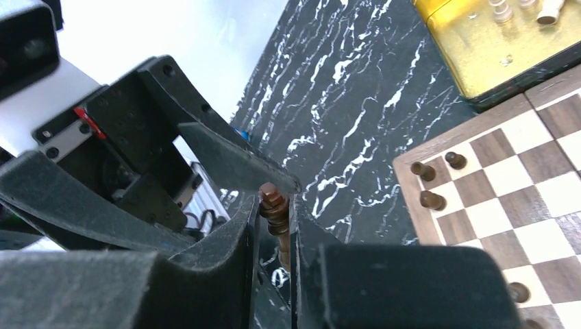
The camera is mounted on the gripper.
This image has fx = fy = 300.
camera depth of the spot at pixel 327,81: 506 mm.
the spot at pixel 503,242 depth value: 263 mm.
lens-to-spot at pixel 434,310 distance: 29 mm.
deeper of the spot at pixel 260,308 and the spot at pixel 412,201: The spot at pixel 260,308.
measured depth of the spot at pixel 486,220: 276 mm.
the spot at pixel 34,114 camera depth: 144 mm.
measured distance the spot at pixel 503,242 to the spot at pixel 412,201: 93 mm.
